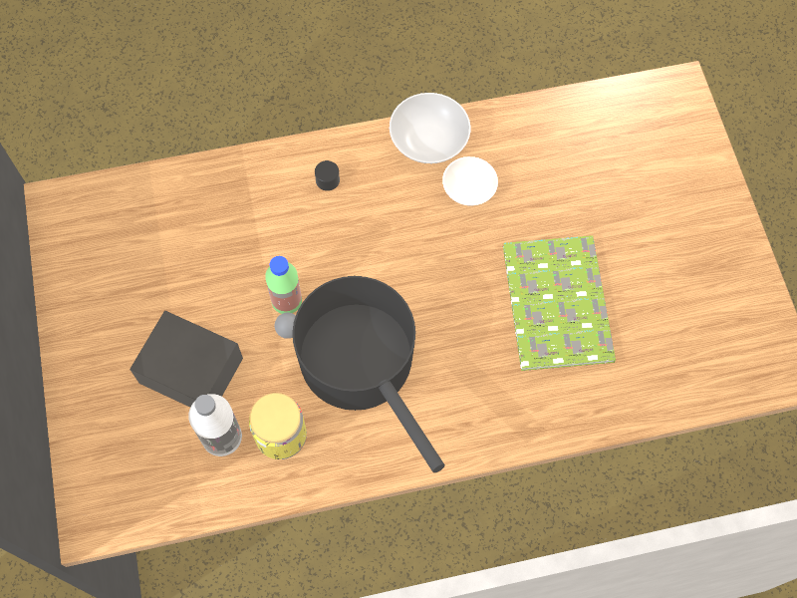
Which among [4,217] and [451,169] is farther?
[451,169]

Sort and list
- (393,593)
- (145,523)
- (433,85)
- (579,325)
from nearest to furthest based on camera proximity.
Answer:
(393,593), (145,523), (579,325), (433,85)

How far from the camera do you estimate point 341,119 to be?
2765 mm

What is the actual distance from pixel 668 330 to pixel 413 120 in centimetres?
60.9

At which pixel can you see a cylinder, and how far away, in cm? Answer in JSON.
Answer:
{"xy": [327, 175], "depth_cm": 194.3}

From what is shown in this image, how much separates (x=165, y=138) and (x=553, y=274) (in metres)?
1.260

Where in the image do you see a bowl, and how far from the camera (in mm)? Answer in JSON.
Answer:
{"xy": [429, 128], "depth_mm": 2021}

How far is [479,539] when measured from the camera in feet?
7.733

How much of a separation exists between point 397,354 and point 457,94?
3.773 feet

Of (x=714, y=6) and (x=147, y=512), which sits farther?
(x=714, y=6)

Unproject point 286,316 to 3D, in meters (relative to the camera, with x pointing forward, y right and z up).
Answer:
(1.830, -0.191, -0.030)

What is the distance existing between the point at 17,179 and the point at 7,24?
1.129 metres

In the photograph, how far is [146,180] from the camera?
6.481 ft

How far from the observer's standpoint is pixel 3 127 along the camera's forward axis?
274.4 cm

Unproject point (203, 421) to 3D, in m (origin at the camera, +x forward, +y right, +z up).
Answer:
(1.642, -0.297, -0.186)

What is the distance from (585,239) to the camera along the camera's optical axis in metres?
1.925

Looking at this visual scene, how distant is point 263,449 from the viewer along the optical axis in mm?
1740

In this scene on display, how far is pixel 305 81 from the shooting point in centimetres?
280.8

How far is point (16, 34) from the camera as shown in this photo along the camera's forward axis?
2.853 meters
